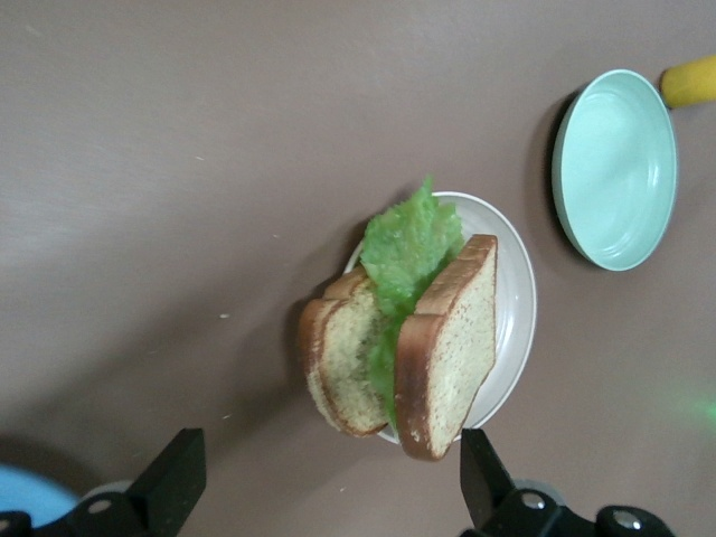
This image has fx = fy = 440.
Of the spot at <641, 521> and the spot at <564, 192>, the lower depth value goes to the spot at <641, 521>.
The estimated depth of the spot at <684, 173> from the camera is 531 millimetres.
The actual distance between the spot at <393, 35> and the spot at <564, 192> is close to 203 millimetres.
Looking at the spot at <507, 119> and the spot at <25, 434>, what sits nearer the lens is the spot at <25, 434>.
